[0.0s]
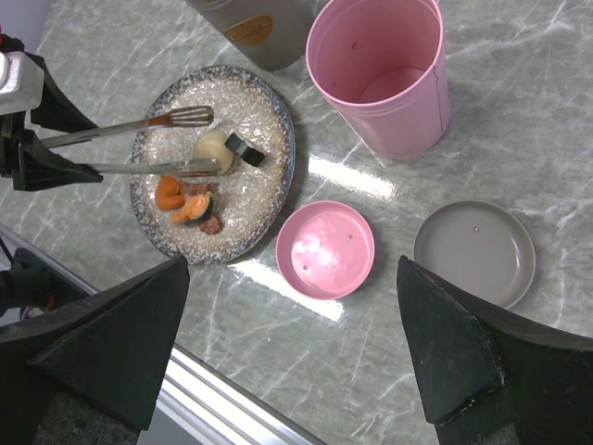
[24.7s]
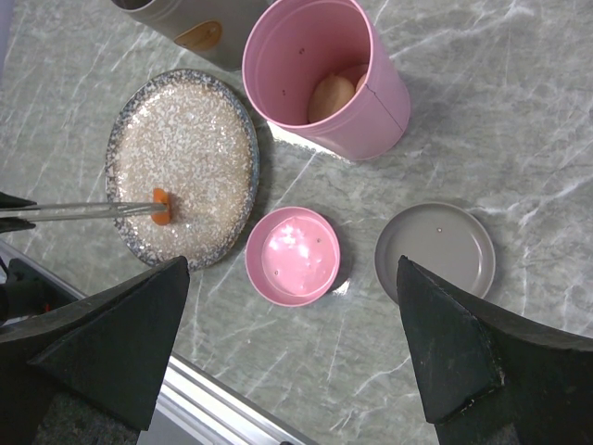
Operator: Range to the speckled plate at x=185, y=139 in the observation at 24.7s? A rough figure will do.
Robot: Approx. 50 cm.
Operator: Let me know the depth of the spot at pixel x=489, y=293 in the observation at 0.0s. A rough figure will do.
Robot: Approx. 36 cm.
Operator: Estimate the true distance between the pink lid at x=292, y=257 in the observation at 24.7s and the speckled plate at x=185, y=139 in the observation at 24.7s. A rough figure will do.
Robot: Approx. 23 cm.
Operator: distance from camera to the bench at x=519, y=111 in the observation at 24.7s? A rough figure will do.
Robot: Approx. 34 cm.
